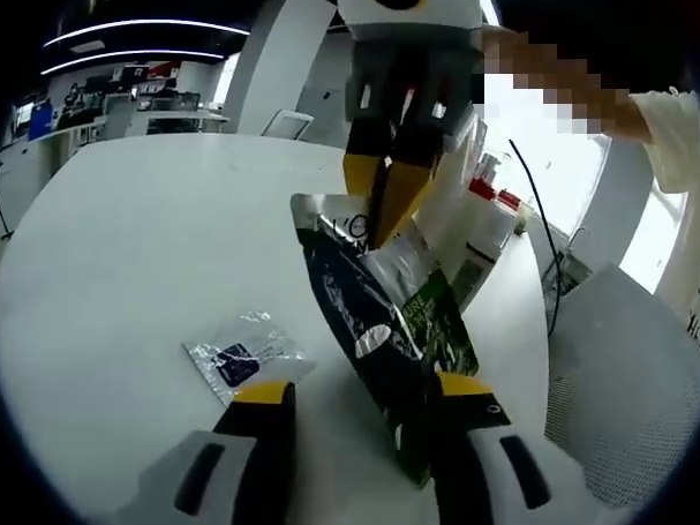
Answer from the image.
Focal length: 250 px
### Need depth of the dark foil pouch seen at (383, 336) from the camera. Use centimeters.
The dark foil pouch seen at (383, 336) sits about 9.4 centimeters away.

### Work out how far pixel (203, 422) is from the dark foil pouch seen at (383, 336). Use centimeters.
About 10.0 centimeters apart.

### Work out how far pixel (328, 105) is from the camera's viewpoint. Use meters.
Pixel (328, 105) sits about 2.805 meters away.

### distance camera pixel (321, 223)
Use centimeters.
Roughly 9.8 centimeters.

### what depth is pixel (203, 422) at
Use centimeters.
That's 8.4 centimeters.

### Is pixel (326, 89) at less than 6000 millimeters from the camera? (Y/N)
Y.

